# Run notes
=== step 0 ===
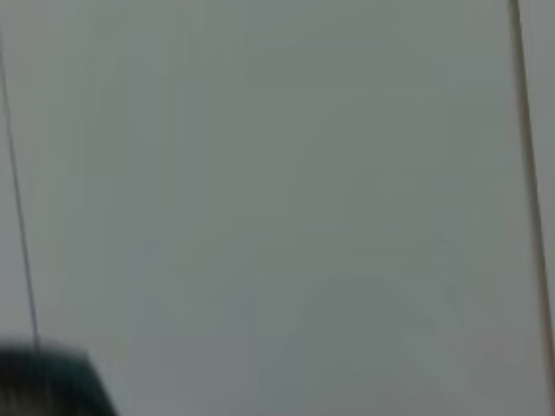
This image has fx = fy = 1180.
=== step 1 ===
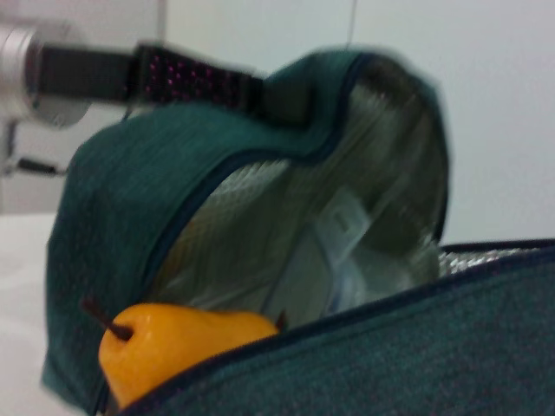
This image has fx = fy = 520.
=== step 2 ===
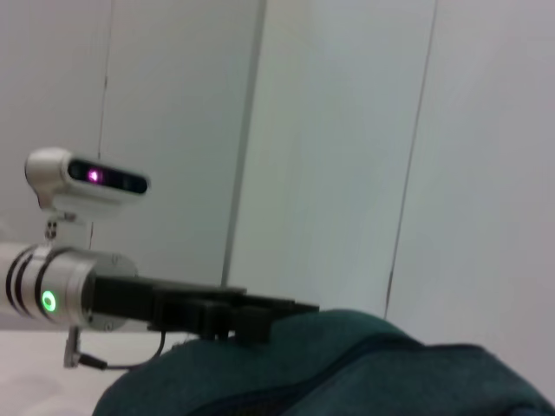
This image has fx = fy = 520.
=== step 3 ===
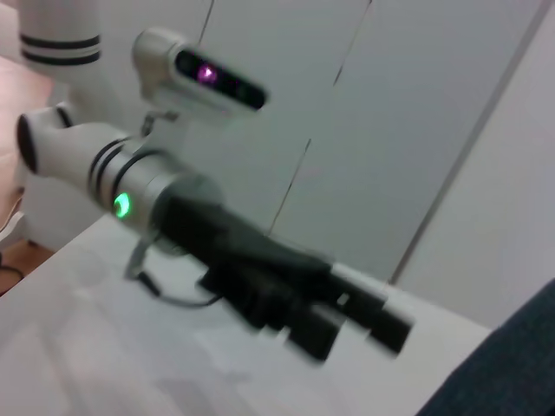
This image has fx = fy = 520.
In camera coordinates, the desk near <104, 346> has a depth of 40.5 cm.
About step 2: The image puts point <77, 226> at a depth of 40.9 cm.
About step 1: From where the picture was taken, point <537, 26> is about 40.5 cm away.
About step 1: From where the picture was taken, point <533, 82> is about 41.2 cm away.
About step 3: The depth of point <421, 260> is 134.7 cm.
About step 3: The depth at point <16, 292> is 41.7 cm.
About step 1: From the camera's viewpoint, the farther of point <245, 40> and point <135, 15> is point <135, 15>.
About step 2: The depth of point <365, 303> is 80.6 cm.
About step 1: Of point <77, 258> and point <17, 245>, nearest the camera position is point <77, 258>.
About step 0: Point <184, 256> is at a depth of 64.7 cm.
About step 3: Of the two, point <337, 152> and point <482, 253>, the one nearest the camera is point <482, 253>.
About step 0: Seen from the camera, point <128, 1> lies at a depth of 65.5 cm.
